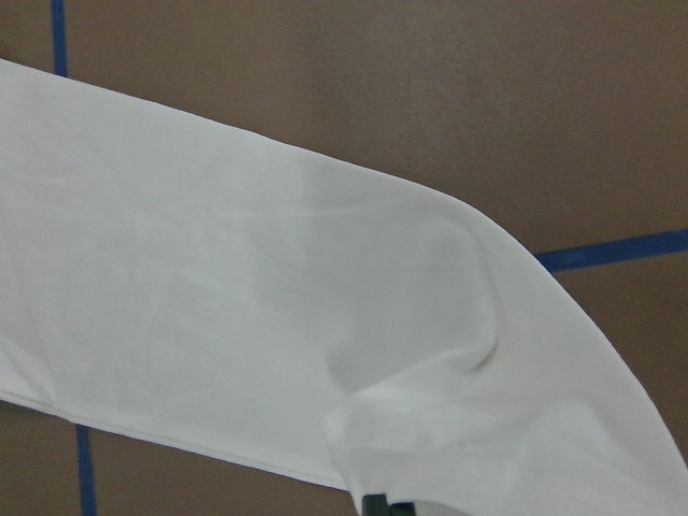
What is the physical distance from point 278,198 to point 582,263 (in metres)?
0.16

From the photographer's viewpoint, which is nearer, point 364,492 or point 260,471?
point 364,492

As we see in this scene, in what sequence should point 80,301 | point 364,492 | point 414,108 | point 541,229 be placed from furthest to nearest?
point 80,301 → point 414,108 → point 541,229 → point 364,492

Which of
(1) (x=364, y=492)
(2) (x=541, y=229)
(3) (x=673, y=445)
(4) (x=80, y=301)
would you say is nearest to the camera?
(1) (x=364, y=492)

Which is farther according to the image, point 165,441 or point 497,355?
point 165,441

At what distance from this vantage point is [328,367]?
26.2 cm

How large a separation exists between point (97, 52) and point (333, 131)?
170mm

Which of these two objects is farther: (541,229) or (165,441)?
(165,441)

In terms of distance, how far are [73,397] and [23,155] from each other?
0.523 feet

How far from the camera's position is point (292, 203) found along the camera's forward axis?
27.7cm

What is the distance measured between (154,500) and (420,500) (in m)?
0.17

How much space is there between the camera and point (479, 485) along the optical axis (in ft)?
0.64

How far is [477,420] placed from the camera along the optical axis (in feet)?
0.71

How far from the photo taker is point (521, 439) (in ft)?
0.69

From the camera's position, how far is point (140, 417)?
0.28 meters

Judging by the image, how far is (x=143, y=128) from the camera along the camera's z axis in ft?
1.00

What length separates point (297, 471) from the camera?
0.847 feet

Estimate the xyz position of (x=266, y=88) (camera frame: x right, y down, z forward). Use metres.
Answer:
(-0.046, -0.097, 0.288)

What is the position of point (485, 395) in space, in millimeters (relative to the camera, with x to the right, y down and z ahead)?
(63, 63, 225)

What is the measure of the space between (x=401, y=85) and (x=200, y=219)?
5.37 inches

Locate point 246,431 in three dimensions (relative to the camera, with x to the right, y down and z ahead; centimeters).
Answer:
(-5.3, 9.4, 26.8)

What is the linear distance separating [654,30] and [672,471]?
0.677ft

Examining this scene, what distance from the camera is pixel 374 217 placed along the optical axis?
265 millimetres
